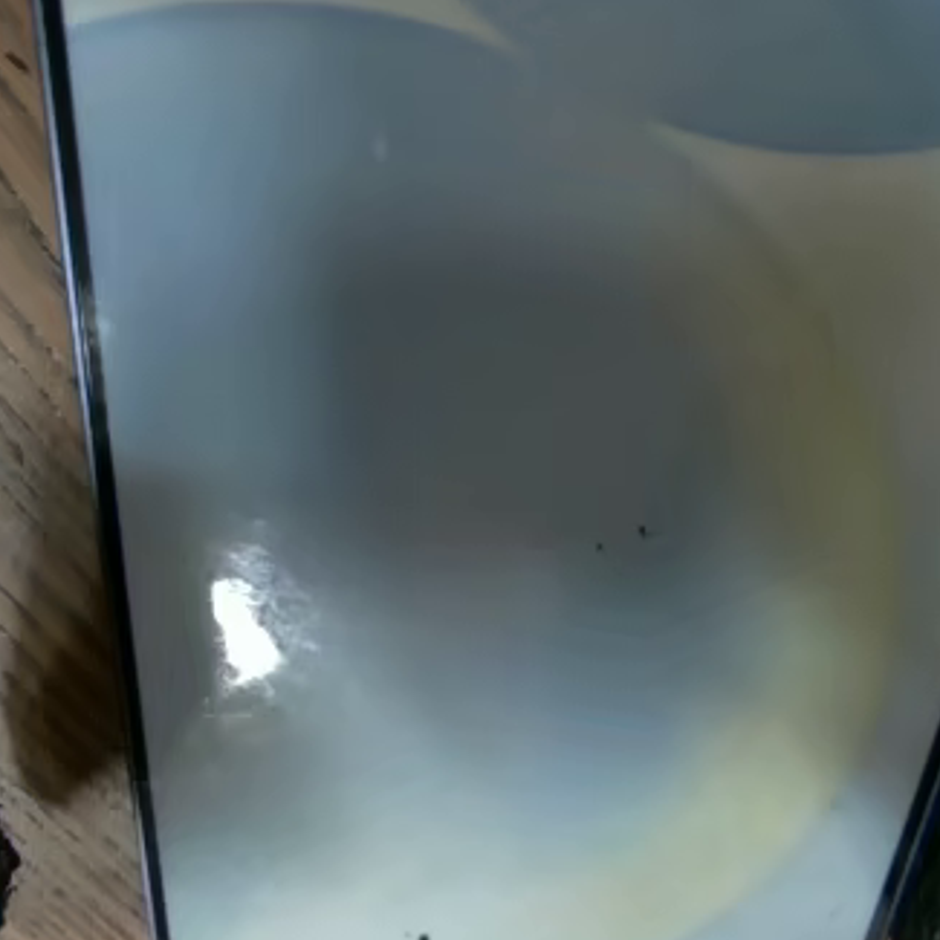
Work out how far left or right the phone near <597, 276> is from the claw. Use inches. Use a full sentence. To line the gripper up with the phone near <597, 276>, it needs to move 0.4 in to the right.
